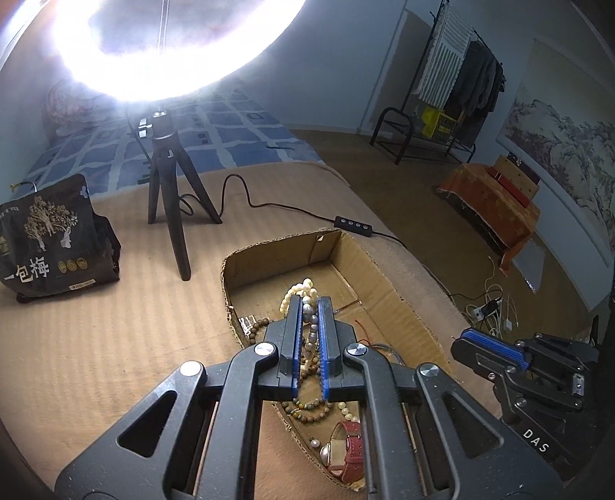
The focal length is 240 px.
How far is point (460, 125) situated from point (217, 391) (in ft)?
8.437

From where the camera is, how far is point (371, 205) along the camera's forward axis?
1.144m

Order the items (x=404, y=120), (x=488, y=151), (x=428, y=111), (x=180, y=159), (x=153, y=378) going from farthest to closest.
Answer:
1. (x=488, y=151)
2. (x=404, y=120)
3. (x=428, y=111)
4. (x=180, y=159)
5. (x=153, y=378)

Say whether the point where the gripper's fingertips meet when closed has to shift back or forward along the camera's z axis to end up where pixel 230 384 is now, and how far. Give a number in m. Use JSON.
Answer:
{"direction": "back", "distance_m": 0.070}

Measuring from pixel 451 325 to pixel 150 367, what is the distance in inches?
16.76

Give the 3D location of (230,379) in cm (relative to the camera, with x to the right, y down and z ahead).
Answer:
(-2.4, 4.3, 6.3)

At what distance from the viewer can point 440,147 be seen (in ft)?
7.811

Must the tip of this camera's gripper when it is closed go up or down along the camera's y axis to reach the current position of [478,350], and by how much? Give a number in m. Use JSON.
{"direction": "down", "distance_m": 0.034}

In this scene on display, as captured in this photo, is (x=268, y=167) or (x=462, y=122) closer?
(x=268, y=167)

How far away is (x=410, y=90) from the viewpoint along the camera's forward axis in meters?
1.364

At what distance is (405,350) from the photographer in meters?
0.252

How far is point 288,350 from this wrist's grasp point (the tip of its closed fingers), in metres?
0.052

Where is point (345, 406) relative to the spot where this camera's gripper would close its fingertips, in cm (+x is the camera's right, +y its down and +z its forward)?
(3.9, 13.5, 7.2)

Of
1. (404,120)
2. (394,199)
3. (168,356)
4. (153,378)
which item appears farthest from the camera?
(404,120)

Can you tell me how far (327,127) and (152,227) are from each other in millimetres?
1780

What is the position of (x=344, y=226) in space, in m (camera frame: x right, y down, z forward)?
(0.063, -0.029, 0.411)

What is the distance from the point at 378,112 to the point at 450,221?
123.1 cm

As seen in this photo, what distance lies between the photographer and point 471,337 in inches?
4.84

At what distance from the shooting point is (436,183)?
161.2 centimetres

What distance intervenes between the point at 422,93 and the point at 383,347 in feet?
6.064

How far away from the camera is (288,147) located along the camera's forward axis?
636 millimetres

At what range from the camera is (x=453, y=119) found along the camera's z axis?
1.682 meters

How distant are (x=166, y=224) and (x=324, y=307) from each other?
1.076 feet

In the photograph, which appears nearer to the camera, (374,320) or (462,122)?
(374,320)

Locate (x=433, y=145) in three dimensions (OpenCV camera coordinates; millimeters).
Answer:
(1440, -1123, 2291)

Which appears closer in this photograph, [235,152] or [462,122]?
[235,152]

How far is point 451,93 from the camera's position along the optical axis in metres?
1.512
